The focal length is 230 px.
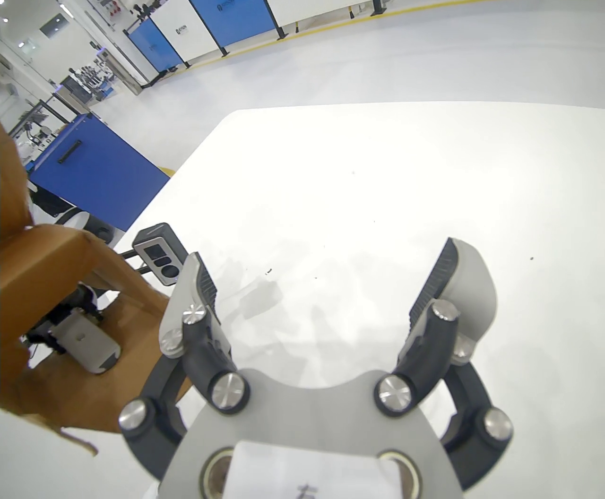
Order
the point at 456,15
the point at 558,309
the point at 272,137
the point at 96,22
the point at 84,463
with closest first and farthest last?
the point at 558,309, the point at 84,463, the point at 272,137, the point at 456,15, the point at 96,22

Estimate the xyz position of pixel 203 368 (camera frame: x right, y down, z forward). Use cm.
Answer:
(-3.1, 3.9, 6.6)

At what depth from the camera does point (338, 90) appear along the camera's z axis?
1844mm

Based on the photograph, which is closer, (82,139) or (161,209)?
(161,209)

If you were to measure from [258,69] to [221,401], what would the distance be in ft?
11.947

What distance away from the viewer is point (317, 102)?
1.862m

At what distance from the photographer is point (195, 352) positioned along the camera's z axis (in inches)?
2.76

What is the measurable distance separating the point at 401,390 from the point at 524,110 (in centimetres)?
45.5

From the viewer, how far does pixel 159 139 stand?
2917 millimetres

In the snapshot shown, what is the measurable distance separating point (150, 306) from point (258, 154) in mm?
438

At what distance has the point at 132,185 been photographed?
119.9cm

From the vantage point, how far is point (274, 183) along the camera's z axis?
44.0 centimetres

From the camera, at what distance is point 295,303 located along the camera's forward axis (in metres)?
0.297

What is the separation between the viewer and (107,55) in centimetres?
409.2

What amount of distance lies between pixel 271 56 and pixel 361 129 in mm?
3417

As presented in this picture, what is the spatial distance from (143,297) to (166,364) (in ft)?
0.274

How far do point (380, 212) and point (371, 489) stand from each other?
305 mm

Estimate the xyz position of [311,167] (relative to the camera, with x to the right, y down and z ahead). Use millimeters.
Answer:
(9, -134, 423)

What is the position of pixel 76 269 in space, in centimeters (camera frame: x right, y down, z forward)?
(-12.2, 1.6, 11.1)

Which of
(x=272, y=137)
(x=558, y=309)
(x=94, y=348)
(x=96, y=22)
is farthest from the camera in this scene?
(x=96, y=22)

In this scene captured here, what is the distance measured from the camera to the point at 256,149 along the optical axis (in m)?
0.530

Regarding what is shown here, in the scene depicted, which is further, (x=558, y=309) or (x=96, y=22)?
(x=96, y=22)

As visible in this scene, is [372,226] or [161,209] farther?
[161,209]
